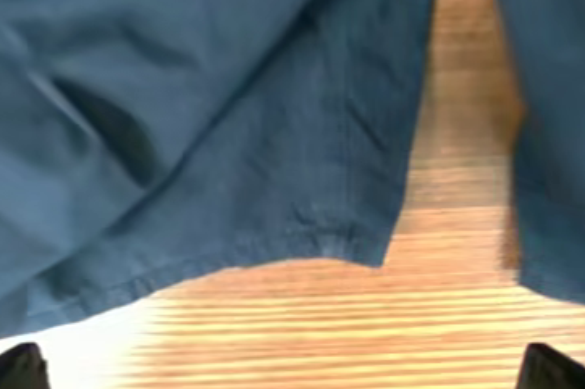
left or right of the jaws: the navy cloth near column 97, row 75 left
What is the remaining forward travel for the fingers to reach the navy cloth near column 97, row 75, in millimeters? 120 millimeters
